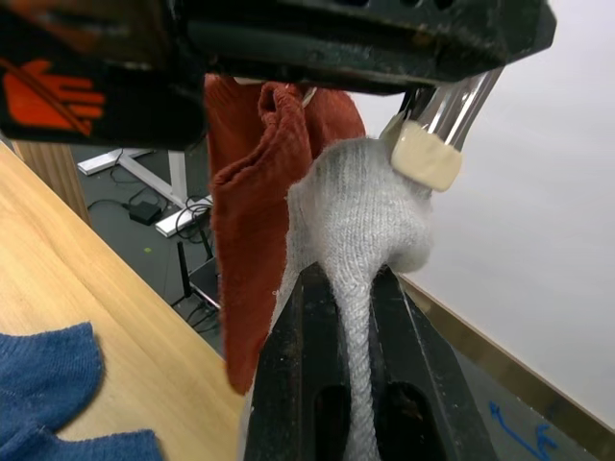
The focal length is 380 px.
The camera depth at pixel (28, 231) is 0.326 meters.
Seen from the camera, pixel (381, 444) lies at a depth of 0.061 meters.
Taking depth into account, pixel (511, 357) and pixel (381, 444) are 1.098 meters apart.
